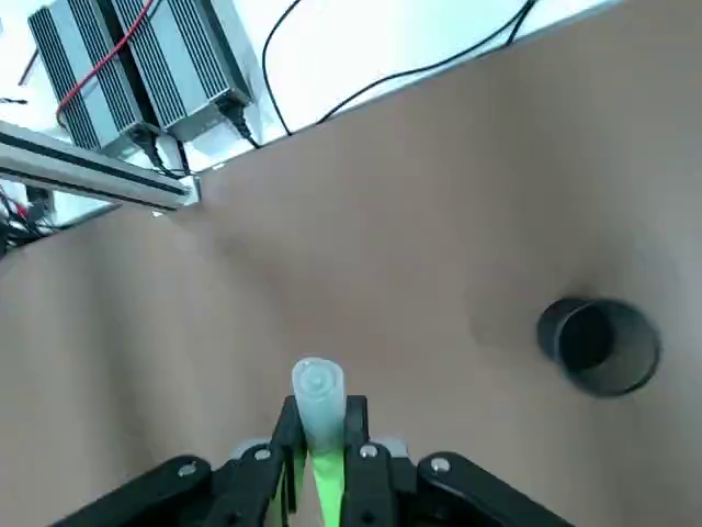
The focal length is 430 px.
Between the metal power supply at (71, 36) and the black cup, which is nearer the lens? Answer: The black cup.
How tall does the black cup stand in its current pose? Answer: 0.102 m.
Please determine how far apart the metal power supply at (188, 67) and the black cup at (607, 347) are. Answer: 0.616 m.
